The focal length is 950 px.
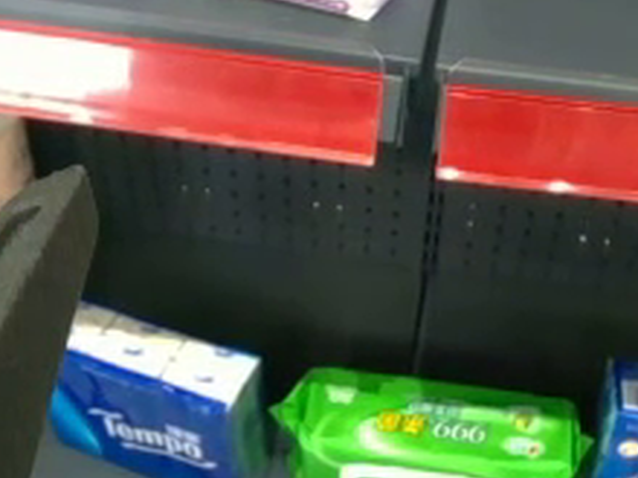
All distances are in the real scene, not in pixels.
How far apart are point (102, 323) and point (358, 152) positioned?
0.290m

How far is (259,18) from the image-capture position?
400 millimetres

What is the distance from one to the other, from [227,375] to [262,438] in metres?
0.099

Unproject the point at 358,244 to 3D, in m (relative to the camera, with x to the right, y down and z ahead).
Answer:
(0.035, 0.006, 0.811)

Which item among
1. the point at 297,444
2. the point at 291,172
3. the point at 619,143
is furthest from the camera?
the point at 291,172

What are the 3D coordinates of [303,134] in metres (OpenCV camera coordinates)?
(-0.006, -0.042, 0.389)

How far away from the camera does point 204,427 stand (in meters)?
0.594

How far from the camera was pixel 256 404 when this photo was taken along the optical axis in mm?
627

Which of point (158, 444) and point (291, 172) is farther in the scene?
point (291, 172)

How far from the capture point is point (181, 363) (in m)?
0.594

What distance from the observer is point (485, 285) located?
0.808 meters

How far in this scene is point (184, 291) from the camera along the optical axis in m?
0.822

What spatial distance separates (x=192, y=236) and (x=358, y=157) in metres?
0.472

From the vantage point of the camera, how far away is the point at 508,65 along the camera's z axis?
0.378 metres

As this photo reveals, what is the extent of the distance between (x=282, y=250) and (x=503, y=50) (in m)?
0.468

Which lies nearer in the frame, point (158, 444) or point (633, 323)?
point (158, 444)

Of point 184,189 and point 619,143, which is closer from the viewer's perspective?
point 619,143

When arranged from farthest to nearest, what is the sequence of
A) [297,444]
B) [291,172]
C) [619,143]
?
1. [291,172]
2. [297,444]
3. [619,143]

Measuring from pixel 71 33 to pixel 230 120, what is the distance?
0.073 m

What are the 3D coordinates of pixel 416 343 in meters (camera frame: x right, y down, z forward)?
(0.082, 0.088, 0.783)

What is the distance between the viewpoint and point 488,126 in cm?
38.3

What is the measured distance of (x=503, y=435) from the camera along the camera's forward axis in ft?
2.003

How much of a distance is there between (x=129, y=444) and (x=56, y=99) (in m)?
0.320
